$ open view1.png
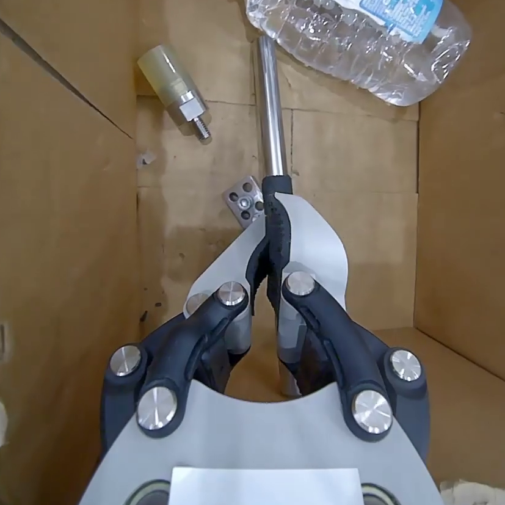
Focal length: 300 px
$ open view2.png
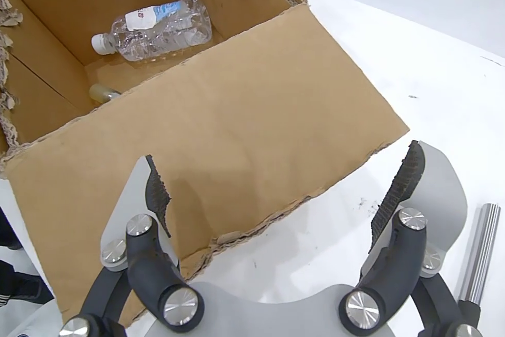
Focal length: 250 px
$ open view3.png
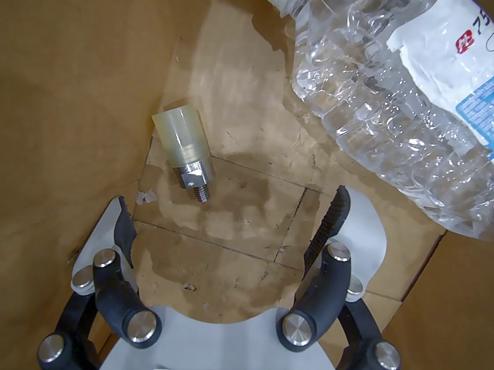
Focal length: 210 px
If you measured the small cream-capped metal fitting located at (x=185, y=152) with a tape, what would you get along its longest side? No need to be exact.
6 centimetres or so.

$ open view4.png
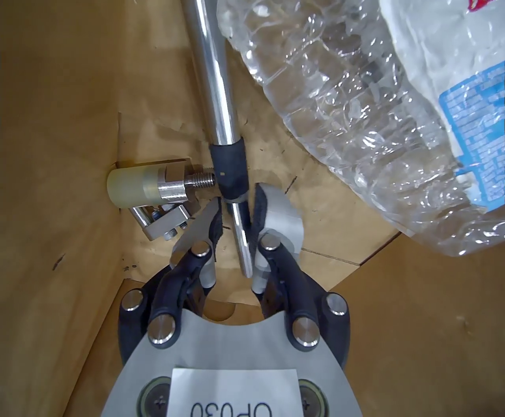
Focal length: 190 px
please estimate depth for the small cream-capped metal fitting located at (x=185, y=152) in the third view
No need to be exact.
12 centimetres, roughly.

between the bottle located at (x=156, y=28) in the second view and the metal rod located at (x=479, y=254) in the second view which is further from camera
The bottle, I'd say.

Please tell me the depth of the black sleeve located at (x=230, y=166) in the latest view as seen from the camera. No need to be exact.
Depth: 11 centimetres.

